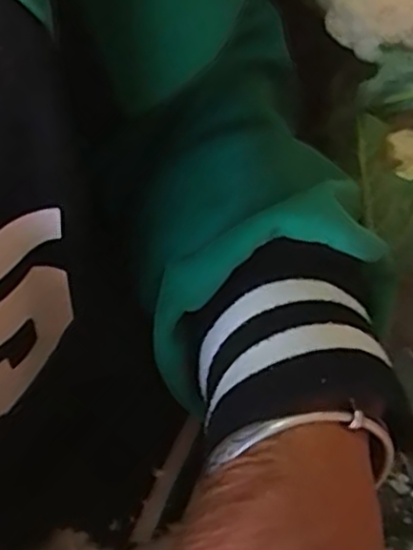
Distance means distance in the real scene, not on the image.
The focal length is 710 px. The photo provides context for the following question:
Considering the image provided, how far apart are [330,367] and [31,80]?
0.379ft

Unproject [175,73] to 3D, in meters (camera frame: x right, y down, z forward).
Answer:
(-0.009, -0.064, 0.223)

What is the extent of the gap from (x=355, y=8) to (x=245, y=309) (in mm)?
157

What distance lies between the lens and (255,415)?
21.4cm

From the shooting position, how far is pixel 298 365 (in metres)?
0.21

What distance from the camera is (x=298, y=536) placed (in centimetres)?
19.2

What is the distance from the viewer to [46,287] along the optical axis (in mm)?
242

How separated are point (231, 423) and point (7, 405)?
3.31 inches

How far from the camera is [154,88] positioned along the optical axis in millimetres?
225

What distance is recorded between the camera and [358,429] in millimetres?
215

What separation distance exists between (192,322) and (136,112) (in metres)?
0.07

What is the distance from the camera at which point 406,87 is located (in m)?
0.30

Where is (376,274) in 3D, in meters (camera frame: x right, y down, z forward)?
(0.066, 0.000, 0.270)

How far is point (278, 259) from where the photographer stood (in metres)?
0.23

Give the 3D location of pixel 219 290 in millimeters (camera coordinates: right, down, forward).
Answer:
(5, 5, 232)

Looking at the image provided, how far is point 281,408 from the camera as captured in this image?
210 mm
